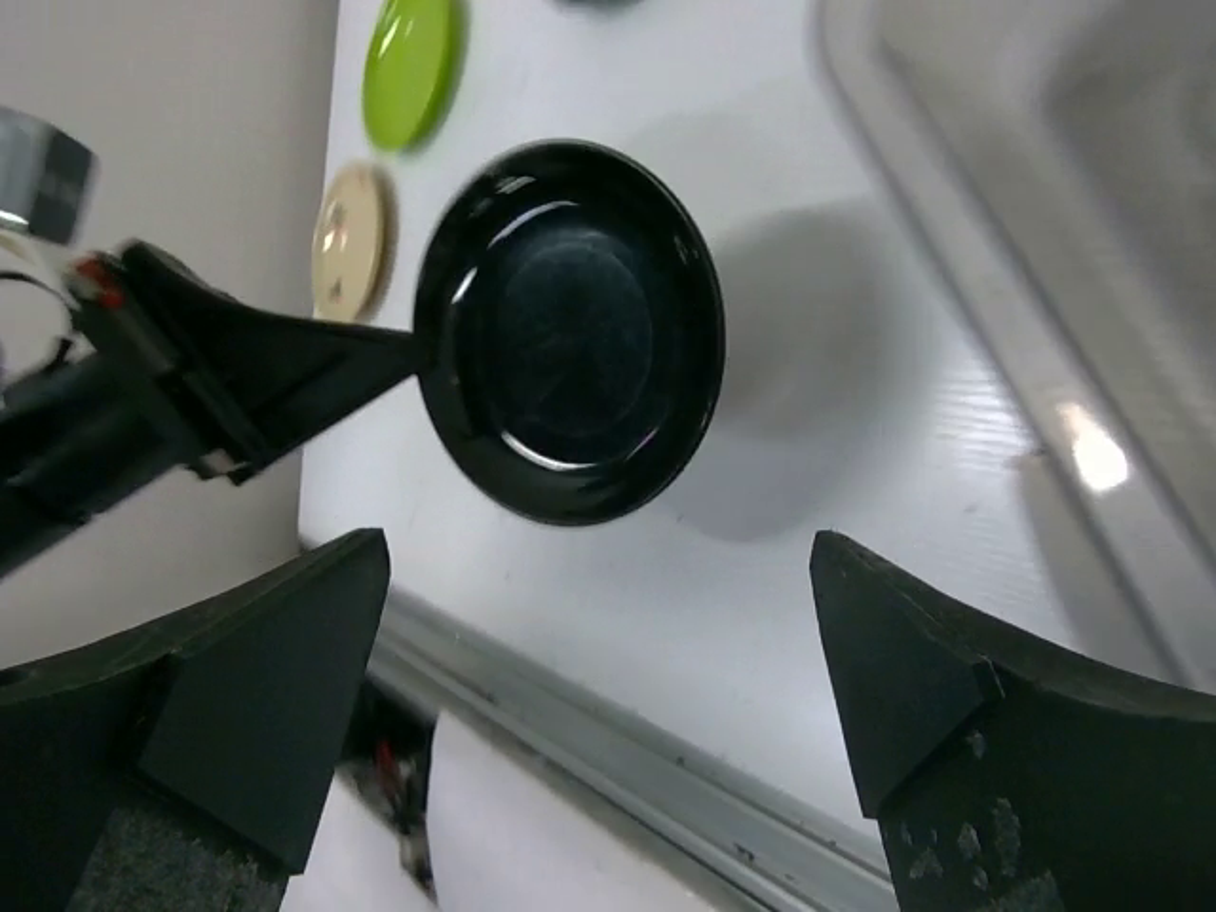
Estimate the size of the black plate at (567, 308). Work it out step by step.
True span ≈ 14.2 cm
Edge pixels: (549, 144), (591, 523)
Apparent span = √((591 - 549)² + (523 - 144)²) = 381 px
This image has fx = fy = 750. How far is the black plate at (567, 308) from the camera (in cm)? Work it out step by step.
Distance = focal length × true span / apparent span = 750 × 14.2 / 381 = 28.0 cm
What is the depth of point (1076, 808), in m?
0.061
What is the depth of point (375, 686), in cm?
61.2
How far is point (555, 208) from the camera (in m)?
0.286
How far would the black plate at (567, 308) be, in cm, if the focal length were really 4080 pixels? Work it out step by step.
Distance = focal length × true span / apparent span = 4080 × 14.2 / 381 = 152.1 cm
